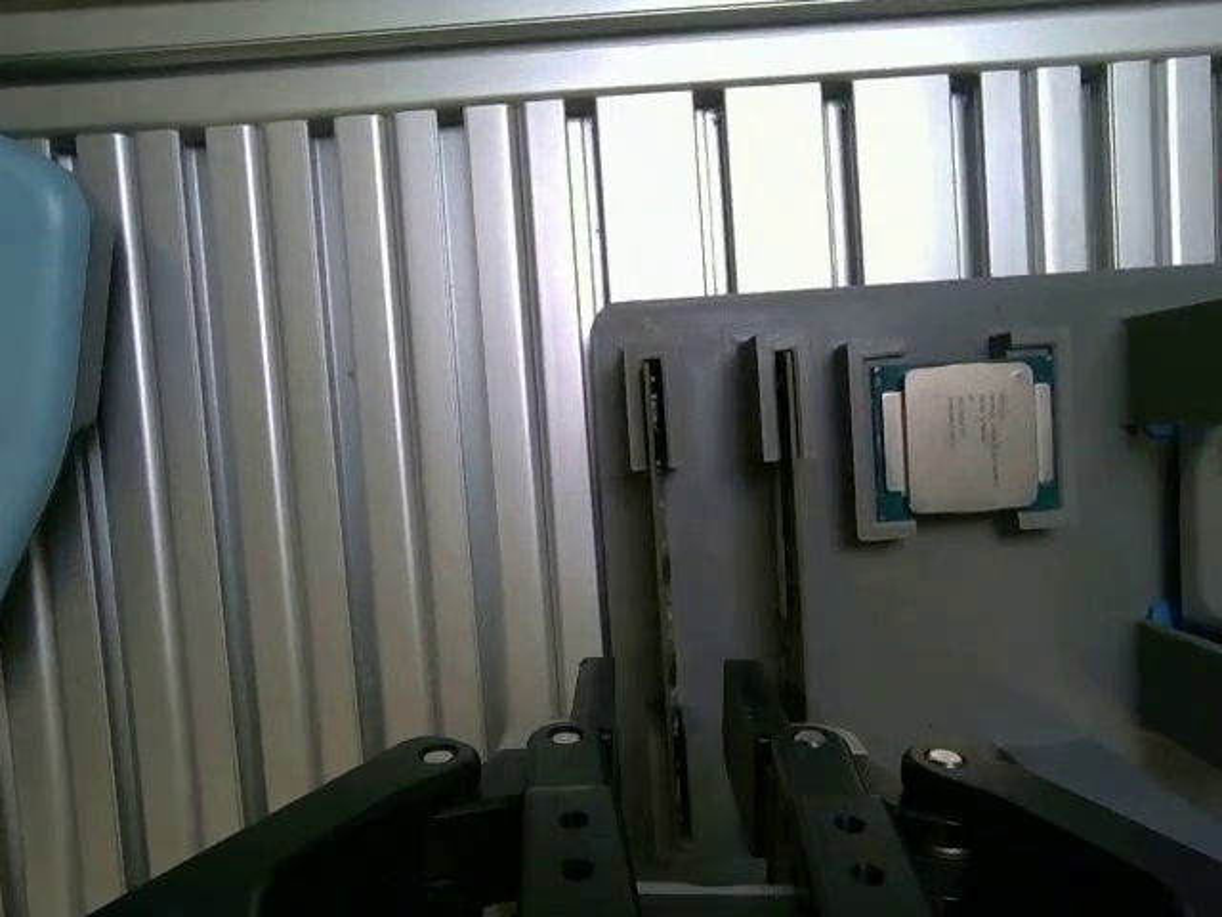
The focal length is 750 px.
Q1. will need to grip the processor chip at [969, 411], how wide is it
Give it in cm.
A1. 3.8 cm

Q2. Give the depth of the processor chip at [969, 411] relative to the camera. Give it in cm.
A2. 21.3 cm

